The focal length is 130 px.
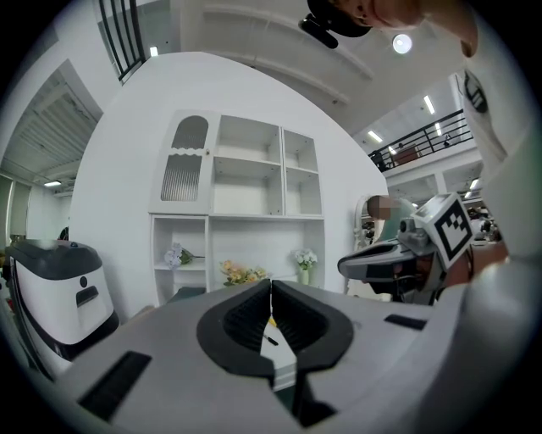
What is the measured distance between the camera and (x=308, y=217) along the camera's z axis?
2.514 ft

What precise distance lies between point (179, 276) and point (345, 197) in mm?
1649

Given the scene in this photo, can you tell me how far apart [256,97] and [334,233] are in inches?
63.05

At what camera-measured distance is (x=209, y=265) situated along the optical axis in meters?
0.595

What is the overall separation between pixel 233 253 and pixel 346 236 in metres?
1.126

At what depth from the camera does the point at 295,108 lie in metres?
1.220

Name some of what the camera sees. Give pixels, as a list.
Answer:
- pen (269, 339)

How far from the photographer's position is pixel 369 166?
1634 millimetres

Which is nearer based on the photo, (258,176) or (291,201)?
(258,176)

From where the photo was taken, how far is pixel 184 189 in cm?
53.9

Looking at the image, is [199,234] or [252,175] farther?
[252,175]

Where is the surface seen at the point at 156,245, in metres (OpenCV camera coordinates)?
(-0.555, 0.138, 0.493)

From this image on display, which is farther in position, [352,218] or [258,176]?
[352,218]

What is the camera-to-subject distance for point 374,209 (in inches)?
39.38

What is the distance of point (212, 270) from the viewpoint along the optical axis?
2.177 ft

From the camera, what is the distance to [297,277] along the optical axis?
3.119ft

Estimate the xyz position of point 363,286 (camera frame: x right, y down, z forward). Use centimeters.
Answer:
(87.7, 65.9, 96.1)

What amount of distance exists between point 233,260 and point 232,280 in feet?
0.839
